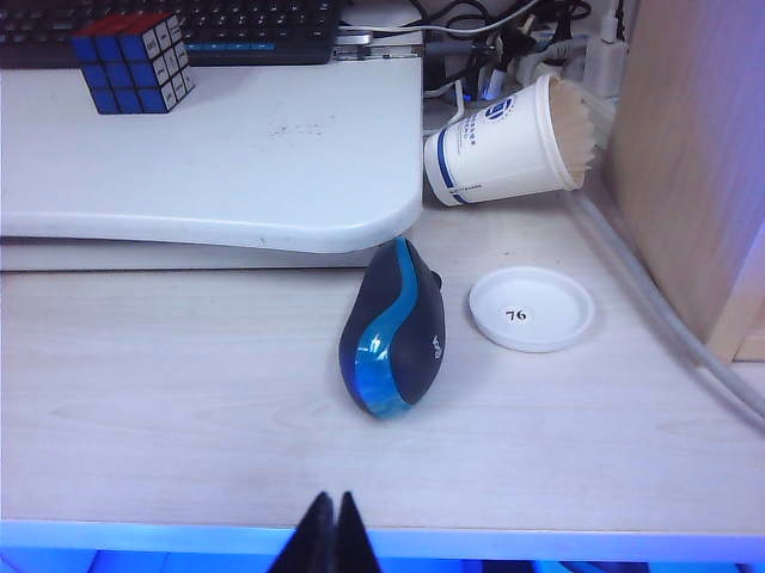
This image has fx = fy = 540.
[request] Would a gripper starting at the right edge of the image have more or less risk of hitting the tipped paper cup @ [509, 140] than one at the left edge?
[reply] More
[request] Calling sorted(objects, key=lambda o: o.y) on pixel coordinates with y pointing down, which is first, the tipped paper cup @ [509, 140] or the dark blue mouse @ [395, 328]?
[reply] The tipped paper cup
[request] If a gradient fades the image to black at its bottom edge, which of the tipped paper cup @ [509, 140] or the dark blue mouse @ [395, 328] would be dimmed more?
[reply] The dark blue mouse
